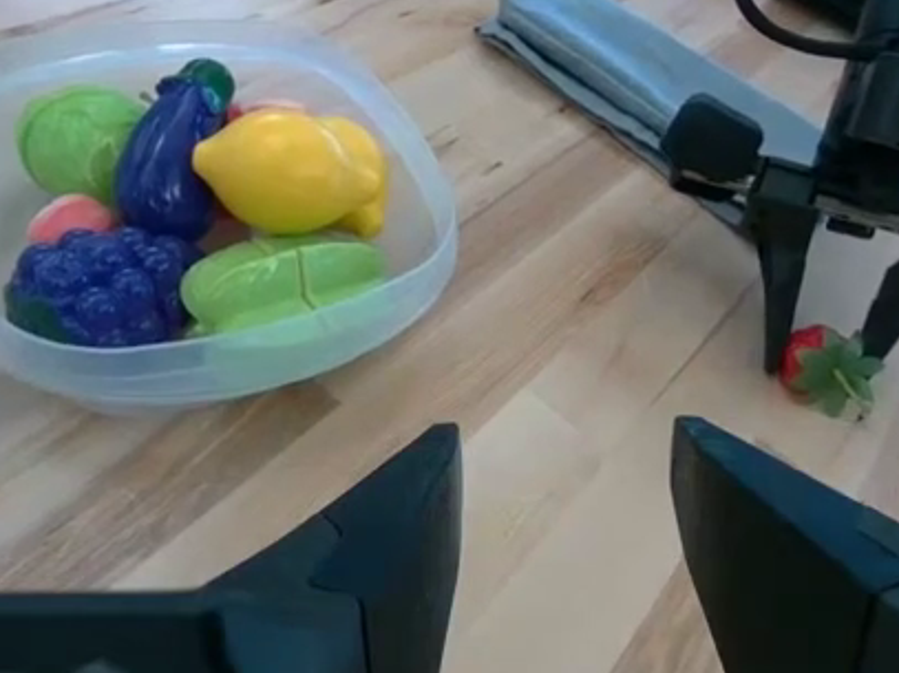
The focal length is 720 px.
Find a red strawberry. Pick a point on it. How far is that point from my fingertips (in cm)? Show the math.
Where the fingertips would meet: pixel (563, 452), depth: about 11.0 cm
Red strawberry: pixel (827, 367), depth: about 31.4 cm
Ahead = object depth - fingertip depth = 31.4 - 11.0 = 20.4 cm
Right of the fingertips: about 13.5 cm
Down from the fingertips: about -0.1 cm
Distance = sqrt(ahead^2 + right^2 + down^2) = sqrt(20.4^2 + 13.5^2 + (-0.1)^2) = 24.5 cm
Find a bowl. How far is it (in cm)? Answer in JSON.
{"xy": [104, 47], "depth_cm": 29.2}
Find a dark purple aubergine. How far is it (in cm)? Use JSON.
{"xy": [164, 195], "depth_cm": 24.5}
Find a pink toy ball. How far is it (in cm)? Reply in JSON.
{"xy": [76, 210], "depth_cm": 24.3}
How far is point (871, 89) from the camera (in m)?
0.27
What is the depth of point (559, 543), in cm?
25.4
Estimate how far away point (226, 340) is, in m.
0.22
